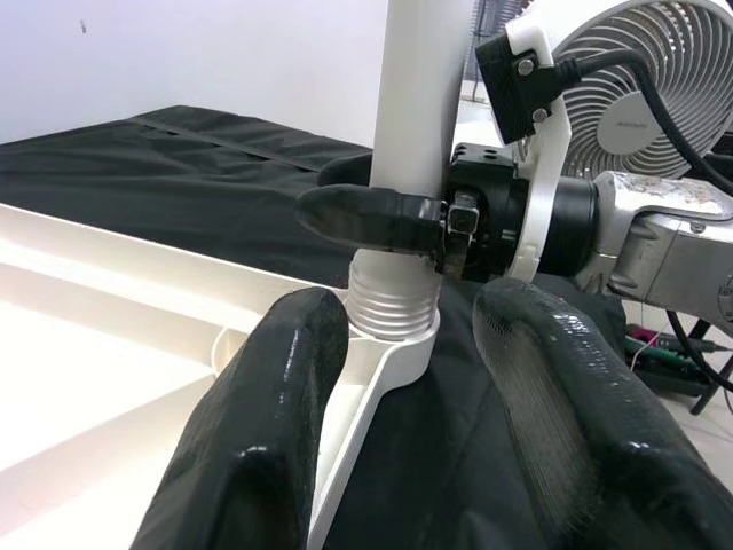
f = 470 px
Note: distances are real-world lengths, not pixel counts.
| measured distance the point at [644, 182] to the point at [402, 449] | 171 mm |
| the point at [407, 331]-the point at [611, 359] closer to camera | the point at [611, 359] |
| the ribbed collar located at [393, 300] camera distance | 247 mm |
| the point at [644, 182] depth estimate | 206 mm |
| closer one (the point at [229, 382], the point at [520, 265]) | the point at [229, 382] |
